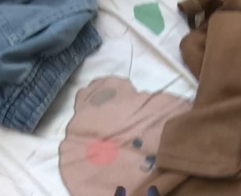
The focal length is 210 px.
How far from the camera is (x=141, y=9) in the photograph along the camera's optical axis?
0.319 meters

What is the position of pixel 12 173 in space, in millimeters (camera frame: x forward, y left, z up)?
(211, 132, -83)

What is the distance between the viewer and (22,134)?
0.227m

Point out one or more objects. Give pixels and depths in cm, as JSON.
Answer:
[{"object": "bear-print bedsheet", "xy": [126, 80], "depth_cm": 26.5}]

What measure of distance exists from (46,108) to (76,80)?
0.198 feet

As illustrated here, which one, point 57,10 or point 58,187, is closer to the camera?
point 58,187

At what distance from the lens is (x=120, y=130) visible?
238mm

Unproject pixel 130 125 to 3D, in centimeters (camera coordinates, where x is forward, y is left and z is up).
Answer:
(24.1, -1.2, -3.3)

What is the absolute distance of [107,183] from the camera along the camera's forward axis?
0.213 meters

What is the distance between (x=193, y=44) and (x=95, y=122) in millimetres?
174

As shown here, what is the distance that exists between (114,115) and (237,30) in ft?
0.619

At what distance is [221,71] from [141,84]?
0.327 feet

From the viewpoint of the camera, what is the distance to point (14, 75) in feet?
0.645

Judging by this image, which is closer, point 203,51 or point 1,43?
point 1,43

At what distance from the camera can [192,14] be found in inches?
11.33

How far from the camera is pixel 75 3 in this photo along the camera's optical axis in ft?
0.881

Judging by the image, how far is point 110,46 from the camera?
286 mm

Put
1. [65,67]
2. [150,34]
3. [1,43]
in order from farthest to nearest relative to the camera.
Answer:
[150,34] → [65,67] → [1,43]
